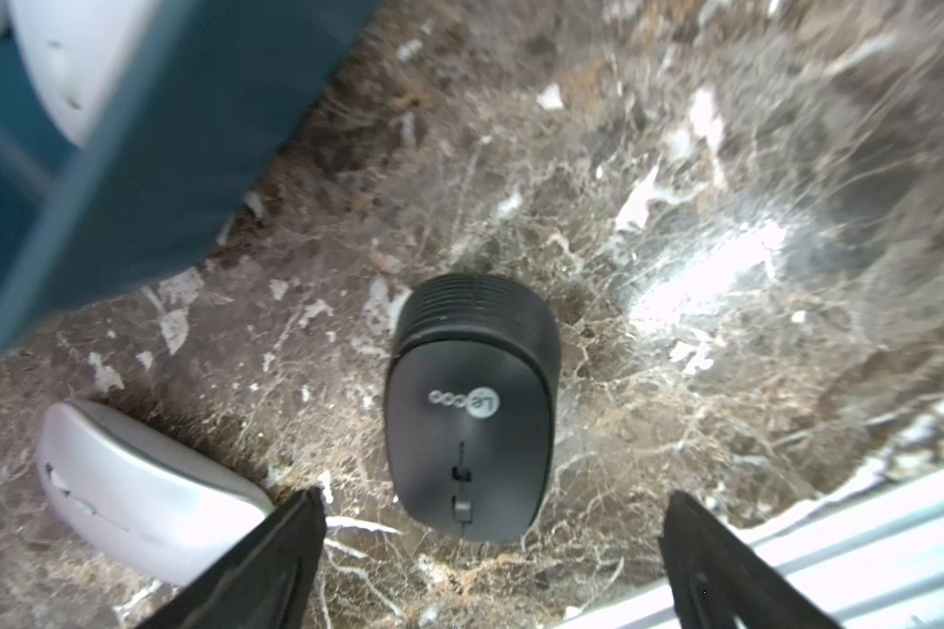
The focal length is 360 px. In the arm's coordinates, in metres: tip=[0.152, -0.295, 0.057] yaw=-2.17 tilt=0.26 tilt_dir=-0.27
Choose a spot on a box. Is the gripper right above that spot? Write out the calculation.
Box: at (168, 123)
Going straight down, the gripper lands at: (495, 462)
Gap right in the picture ~ -0.063 m
Gap up in the picture ~ 0.087 m
Picture right, in the arm's axes = (cos(yaw), sin(yaw)) = (cos(-2.17), sin(-2.17)) = (-0.564, -0.826)
Picture up, in the arm's axes = (-sin(yaw), cos(yaw)) = (0.826, -0.564)
Move = gap right * picture right + gap up * picture up = -0.063 * (-0.564, -0.826) + 0.087 * (0.826, -0.564) = (0.107, 0.003) m
Goal = tip + move = (0.152, -0.295) + (0.107, 0.003) = (0.259, -0.292) m
Distance to move = sqrt(0.107**2 + 0.003**2) = 0.107 m
Lined up (within 0.02 m)? 0.107 >= 0.02, so no
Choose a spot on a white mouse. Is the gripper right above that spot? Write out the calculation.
White mouse: at (145, 486)
Going straight down, the gripper lands at: (495, 462)
Gap right in the picture ~ -0.139 m
Gap up in the picture ~ -0.027 m
Picture right, in the arm's axes = (cos(yaw), sin(yaw)) = (cos(-2.17), sin(-2.17)) = (-0.564, -0.826)
Picture up, in the arm's axes = (-sin(yaw), cos(yaw)) = (0.826, -0.564)
Move = gap right * picture right + gap up * picture up = -0.139 * (-0.564, -0.826) + (-0.027) * (0.826, -0.564) = (0.056, 0.130) m
Goal = tip + move = (0.152, -0.295) + (0.056, 0.130) = (0.208, -0.165) m
Distance to move = sqrt(0.056**2 + 0.130**2) = 0.142 m
Lined up (within 0.02 m)? 0.142 >= 0.02, so no
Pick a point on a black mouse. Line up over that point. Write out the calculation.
Black mouse: at (470, 408)
Going straight down, the gripper lands at: (495, 462)
Gap right in the picture ~ -0.007 m
Gap up in the picture ~ 0.018 m
Picture right, in the arm's axes = (cos(yaw), sin(yaw)) = (cos(-2.17), sin(-2.17)) = (-0.564, -0.826)
Picture up, in the arm's axes = (-sin(yaw), cos(yaw)) = (0.826, -0.564)
Move = gap right * picture right + gap up * picture up = -0.007 * (-0.564, -0.826) + 0.018 * (0.826, -0.564) = (0.019, -0.004) m
Goal = tip + move = (0.152, -0.295) + (0.019, -0.004) = (0.171, -0.299) m
Distance to move = sqrt(0.019**2 + (-0.004)**2) = 0.019 m
Lined up already (within 0.02 m)? 0.019 < 0.02, so yes
